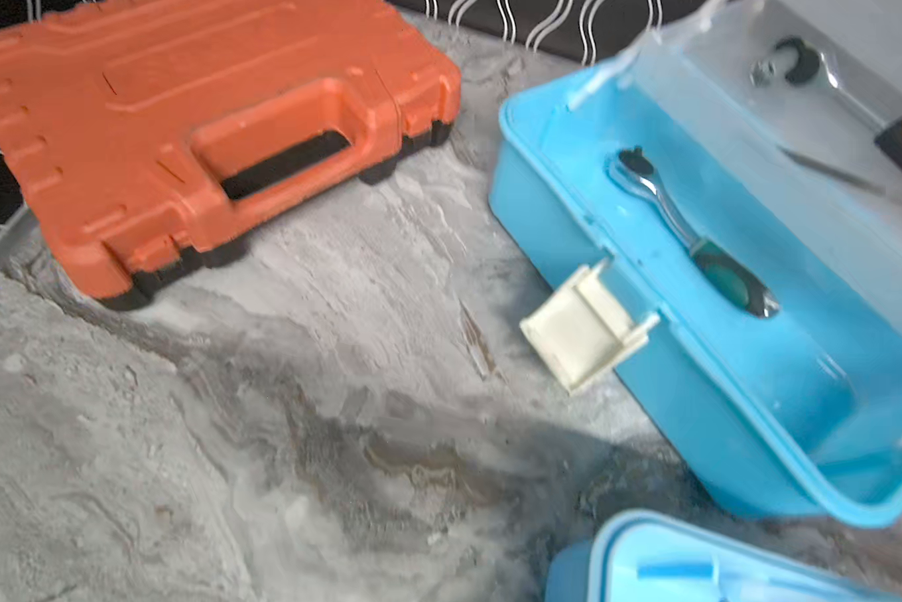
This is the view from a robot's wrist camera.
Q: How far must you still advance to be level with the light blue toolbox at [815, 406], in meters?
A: 0.174 meters
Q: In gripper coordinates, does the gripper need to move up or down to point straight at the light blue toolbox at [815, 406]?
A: down
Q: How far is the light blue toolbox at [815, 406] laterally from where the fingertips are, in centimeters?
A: 25.4 centimeters to the right
